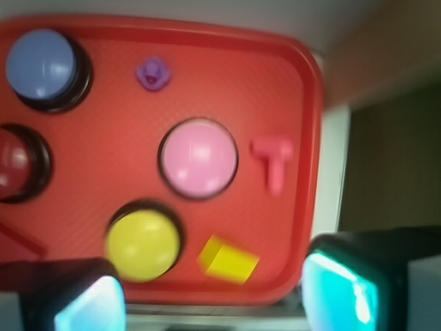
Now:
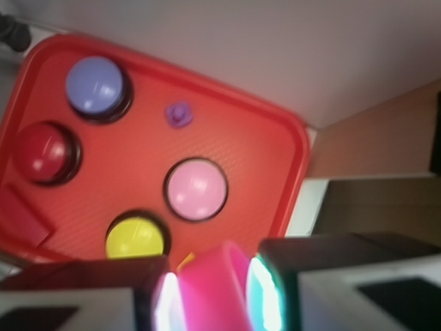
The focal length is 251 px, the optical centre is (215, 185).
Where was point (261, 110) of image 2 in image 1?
[251, 44]
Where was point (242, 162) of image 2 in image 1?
[245, 113]
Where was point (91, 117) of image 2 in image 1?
[48, 106]
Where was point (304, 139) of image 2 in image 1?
[311, 67]
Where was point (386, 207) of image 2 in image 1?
[429, 122]
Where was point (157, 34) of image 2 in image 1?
out of view
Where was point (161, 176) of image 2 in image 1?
[153, 154]
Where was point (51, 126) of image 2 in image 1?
[5, 130]
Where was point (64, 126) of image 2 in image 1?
[21, 125]
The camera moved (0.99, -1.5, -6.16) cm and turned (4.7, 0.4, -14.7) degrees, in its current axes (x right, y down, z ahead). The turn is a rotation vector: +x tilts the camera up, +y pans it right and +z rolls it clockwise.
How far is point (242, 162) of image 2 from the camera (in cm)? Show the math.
Match in image 1: (245, 113)
Lens distortion: small
With the camera's turn undone = (245, 113) rotated by (-4.7, -0.4, 14.7) degrees = (257, 144)
Disparity in y = 144 − 162 = -18 px
Pixels from centre = 144 − 185 = -41 px
Depth = (focal length × move down − pixels from centre × move ahead) / disparity = (251 × (-1.5) − (-41) × (-6.16)) / (-18) = (-376.5 − 252.56) / (-18) = -629.06 / (-18) = 34.9 cm
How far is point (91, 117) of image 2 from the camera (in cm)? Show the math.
Match in image 1: (48, 106)
Lens distortion: too large to triangulate
Depth ≈ 31.0 cm
